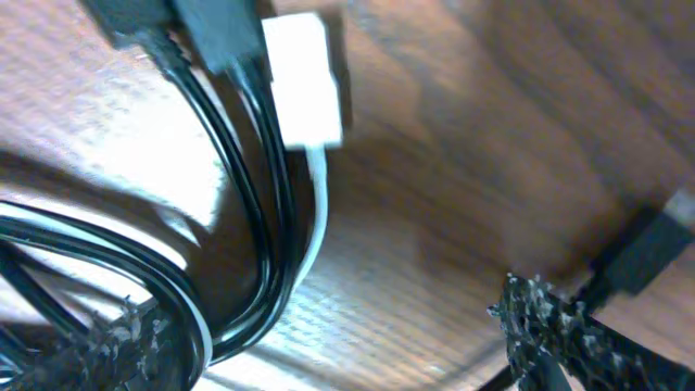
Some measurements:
- If you cut the photo vertically between the white plug near (x=302, y=76) and the black plug near (x=641, y=261), would the black plug near (x=641, y=261) be on the right-hand piece?
= yes
- Suppose the robot spins its wrist half a turn around the camera's viewing axis. Would the white plug near (x=302, y=76) then appear right or left of the black plug near (x=641, y=261)?
= right
